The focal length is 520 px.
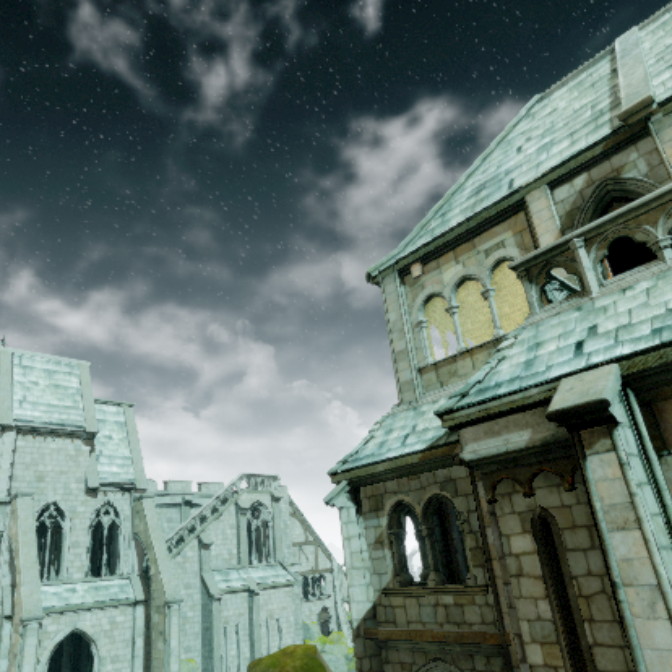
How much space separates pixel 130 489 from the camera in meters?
31.7

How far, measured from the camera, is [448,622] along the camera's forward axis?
406 inches

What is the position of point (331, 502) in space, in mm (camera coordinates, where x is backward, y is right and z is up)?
(-12539, -144, -4087)

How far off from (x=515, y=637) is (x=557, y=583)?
4.23ft

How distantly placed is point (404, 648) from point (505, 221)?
9.83 m

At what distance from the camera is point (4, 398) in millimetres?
28610

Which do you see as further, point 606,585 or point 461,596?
point 461,596

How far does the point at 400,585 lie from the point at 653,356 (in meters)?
7.44

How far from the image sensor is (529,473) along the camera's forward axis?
7665 mm

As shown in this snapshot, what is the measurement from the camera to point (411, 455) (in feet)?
37.5

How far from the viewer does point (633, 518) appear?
19.6ft

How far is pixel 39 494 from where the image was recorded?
28.1m

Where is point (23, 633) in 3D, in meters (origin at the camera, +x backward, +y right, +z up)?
(-21.40, -13.76, -13.11)

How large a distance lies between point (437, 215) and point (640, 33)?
7.36 meters

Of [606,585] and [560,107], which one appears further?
[560,107]

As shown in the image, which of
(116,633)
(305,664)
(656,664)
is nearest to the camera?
(656,664)

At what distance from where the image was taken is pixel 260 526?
38.4 metres

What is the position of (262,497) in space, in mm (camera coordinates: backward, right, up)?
(-39192, -5813, -12510)

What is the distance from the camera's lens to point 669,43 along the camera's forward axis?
517 inches

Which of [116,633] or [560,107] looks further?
[116,633]

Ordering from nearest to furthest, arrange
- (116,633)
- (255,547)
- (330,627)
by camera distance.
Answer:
(116,633) < (255,547) < (330,627)

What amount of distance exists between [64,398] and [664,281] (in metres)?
32.7

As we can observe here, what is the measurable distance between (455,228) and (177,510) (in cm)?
3158
